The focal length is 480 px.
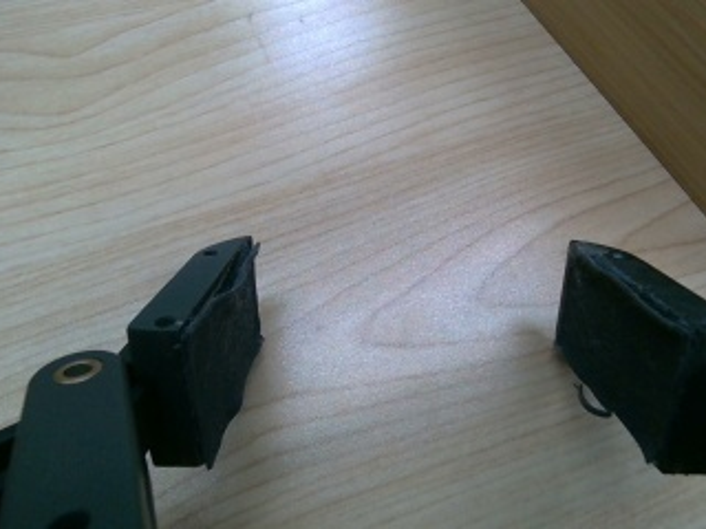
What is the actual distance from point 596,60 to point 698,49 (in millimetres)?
31

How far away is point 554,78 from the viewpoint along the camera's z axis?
144mm

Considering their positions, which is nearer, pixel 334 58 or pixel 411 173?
pixel 411 173

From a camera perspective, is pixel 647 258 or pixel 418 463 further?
pixel 647 258

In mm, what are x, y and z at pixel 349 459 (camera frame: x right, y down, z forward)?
(-1, 39, 95)

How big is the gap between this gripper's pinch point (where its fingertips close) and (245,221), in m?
0.04

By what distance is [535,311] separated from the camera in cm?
10.9

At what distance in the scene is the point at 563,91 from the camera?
0.466ft

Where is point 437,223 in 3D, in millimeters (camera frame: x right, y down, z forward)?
(22, -10, 121)

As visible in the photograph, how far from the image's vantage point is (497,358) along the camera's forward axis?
0.343 ft

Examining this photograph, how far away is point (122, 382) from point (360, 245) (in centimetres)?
6.7

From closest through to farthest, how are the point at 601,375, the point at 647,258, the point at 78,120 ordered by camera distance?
the point at 601,375
the point at 647,258
the point at 78,120

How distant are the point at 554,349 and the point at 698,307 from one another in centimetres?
4.2

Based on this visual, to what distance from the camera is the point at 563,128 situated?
0.14 metres

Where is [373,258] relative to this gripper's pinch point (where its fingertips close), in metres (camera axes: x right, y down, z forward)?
(-0.007, -0.009, 0.003)

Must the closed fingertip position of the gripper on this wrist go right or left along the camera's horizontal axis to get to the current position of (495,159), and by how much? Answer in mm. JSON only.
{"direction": "right", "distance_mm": 27}

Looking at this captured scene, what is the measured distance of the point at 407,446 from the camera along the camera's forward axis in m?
0.10

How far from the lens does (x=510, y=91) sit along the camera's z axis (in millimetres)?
142

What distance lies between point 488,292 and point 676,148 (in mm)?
67

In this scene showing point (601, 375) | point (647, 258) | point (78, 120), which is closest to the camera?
point (601, 375)

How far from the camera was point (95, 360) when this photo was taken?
0.07 m

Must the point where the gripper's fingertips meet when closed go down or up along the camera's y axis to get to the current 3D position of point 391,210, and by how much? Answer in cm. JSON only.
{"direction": "up", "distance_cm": 2.1}

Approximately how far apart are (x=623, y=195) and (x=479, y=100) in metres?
0.05

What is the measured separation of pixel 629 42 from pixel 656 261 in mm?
61

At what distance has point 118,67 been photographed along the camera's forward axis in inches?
5.75

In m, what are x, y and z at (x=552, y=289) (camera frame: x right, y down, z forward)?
(0.047, 0.006, 0.112)

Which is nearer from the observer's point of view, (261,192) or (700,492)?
(700,492)
